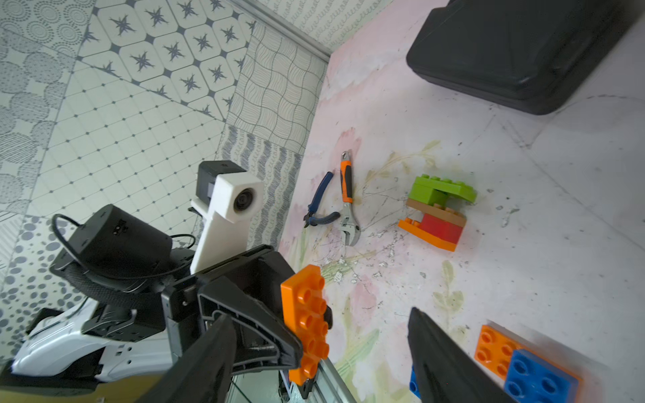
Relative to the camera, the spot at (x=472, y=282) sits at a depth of 24.0 cm.
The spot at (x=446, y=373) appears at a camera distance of 6.8 cm.
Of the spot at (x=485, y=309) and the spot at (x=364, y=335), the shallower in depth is the spot at (x=485, y=309).
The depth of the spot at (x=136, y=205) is 59.1 cm.
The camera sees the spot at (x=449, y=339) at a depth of 7.6 cm.
